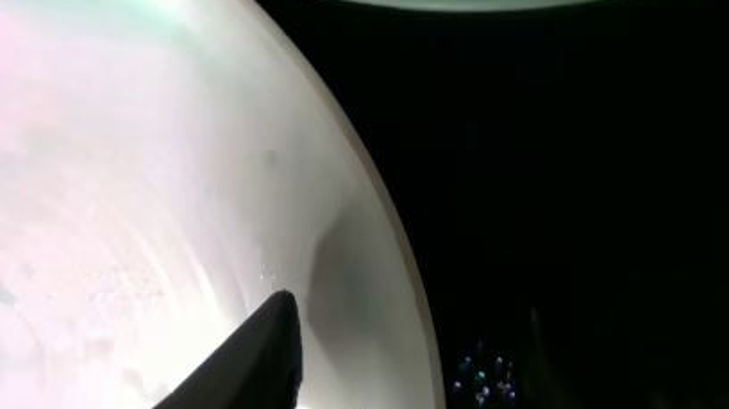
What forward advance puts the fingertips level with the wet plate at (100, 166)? 27 mm
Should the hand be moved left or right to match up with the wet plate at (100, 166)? left
